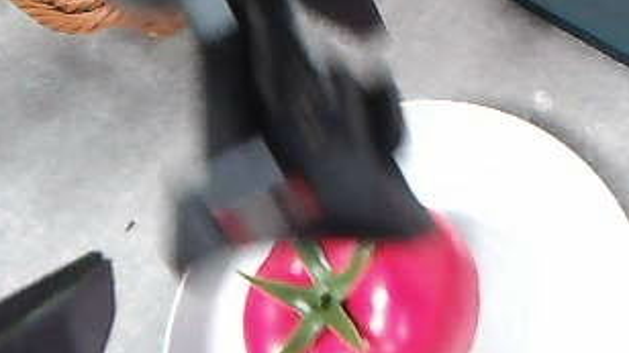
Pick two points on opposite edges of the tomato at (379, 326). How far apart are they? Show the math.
Physical span ≈ 7.8 cm
Opposite edges: (248, 350), (475, 309)
Span in the image = √((475 − 248)² + (350 − 309)²) = 231 px
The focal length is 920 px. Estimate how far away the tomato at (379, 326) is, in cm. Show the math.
Depth = focal length × physical span / span in the image = 920 × 7.8 / 231 = 31.1 cm
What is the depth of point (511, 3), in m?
0.423
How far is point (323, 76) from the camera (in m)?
0.214
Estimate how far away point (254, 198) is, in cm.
20.7
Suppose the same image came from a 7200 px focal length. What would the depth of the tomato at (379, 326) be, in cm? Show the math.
Depth = focal length × physical span / span in the image = 7200 × 7.8 / 231 = 243.1 cm
